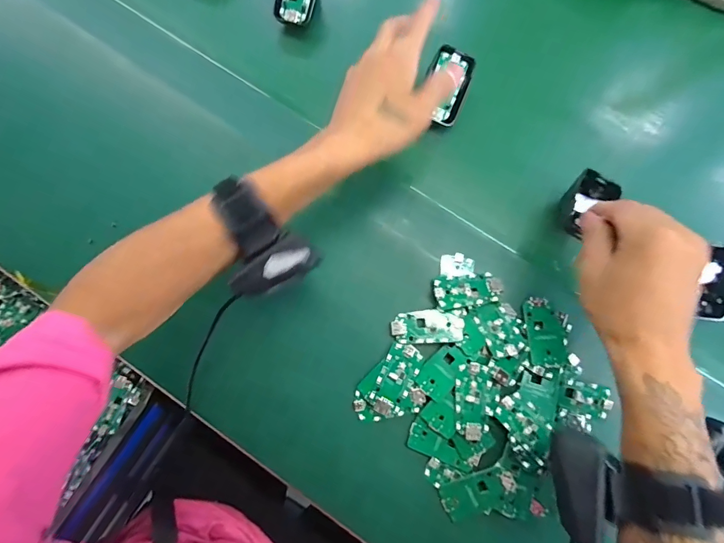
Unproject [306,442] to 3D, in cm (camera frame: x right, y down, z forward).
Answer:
(-5.9, 18.1, 41.4)

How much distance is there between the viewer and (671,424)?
0.829ft

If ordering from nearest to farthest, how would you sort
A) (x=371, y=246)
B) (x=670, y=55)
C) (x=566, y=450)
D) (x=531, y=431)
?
(x=566, y=450), (x=531, y=431), (x=371, y=246), (x=670, y=55)

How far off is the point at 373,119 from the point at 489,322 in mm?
207

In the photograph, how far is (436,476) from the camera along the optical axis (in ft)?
1.158

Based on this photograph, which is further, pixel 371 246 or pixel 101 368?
pixel 371 246

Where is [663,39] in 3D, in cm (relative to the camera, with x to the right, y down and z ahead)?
(40.9, -31.4, 53.6)

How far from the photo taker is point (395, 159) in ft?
1.380

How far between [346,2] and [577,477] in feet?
1.780

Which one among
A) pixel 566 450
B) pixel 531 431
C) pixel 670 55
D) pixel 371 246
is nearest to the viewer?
pixel 566 450

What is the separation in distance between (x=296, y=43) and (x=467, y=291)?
36.7 centimetres

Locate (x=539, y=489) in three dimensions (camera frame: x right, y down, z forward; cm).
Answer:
(15.3, 18.8, 34.3)

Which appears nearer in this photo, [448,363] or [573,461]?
[573,461]

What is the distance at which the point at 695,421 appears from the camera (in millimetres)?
256

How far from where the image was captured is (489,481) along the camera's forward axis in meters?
0.343

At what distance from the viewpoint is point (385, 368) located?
359mm

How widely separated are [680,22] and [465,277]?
0.478 m

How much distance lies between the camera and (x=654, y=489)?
0.248 metres

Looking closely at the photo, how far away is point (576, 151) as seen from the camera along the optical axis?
664 millimetres

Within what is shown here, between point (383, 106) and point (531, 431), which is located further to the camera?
point (531, 431)

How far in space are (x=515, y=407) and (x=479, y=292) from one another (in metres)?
0.107

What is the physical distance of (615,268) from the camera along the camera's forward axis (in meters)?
0.285

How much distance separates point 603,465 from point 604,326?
9.3 centimetres
